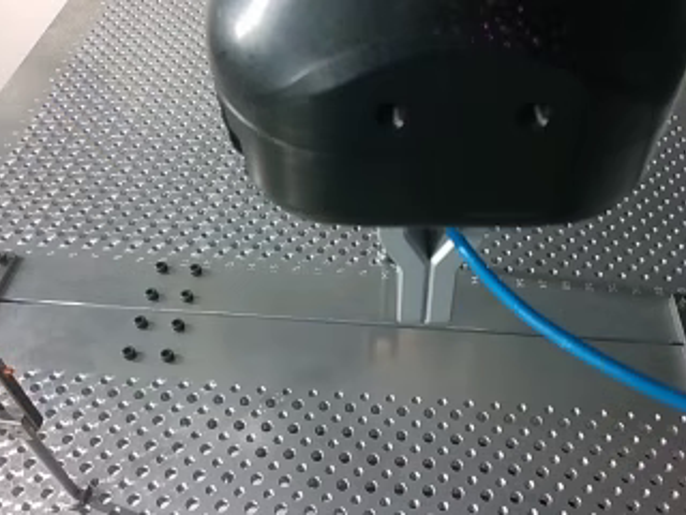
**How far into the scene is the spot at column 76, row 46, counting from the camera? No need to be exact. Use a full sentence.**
The range from the camera to the spot at column 76, row 46 is 33 inches.

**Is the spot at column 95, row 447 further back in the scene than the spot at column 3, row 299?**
no

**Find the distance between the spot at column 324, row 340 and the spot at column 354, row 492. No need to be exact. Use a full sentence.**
The distance separating the spot at column 324, row 340 and the spot at column 354, row 492 is roughly 5 inches.

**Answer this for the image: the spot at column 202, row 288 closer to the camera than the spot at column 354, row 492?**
no

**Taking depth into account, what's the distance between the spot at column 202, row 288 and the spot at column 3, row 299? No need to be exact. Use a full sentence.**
Going straight from the spot at column 202, row 288 to the spot at column 3, row 299 covers 7 inches.

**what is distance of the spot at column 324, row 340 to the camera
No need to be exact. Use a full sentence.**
Along the camera's viewing axis, the spot at column 324, row 340 is 21 inches out.

